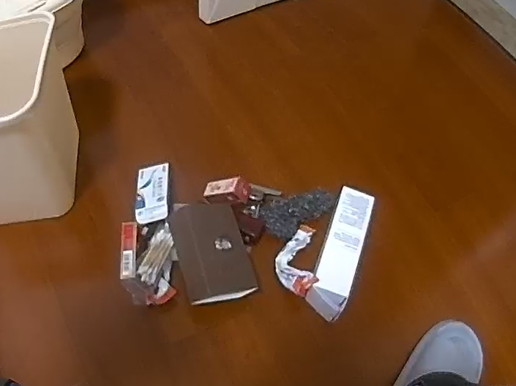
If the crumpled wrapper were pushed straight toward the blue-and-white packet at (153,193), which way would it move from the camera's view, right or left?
left

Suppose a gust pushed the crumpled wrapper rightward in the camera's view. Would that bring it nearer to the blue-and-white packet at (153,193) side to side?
no

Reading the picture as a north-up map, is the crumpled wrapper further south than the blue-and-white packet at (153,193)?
yes

